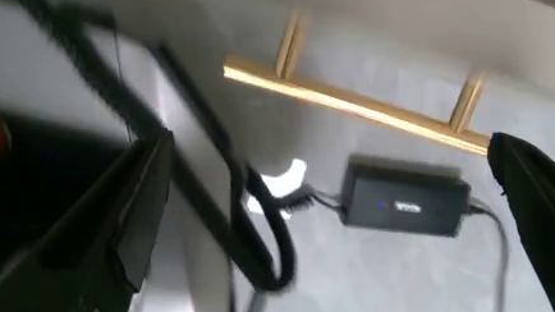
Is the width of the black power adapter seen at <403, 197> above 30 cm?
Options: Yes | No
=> No
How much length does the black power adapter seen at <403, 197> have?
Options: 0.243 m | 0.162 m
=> 0.243 m
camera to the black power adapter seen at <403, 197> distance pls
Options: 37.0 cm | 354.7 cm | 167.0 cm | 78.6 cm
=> 78.6 cm
